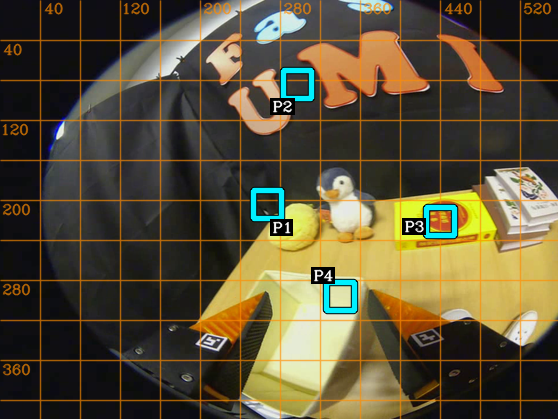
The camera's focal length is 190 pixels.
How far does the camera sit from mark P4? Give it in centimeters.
28.0 cm
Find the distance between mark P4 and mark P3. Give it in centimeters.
32.6 cm
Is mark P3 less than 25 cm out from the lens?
no
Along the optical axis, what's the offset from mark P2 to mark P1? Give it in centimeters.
52.9 cm
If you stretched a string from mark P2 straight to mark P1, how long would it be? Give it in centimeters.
75.2 cm
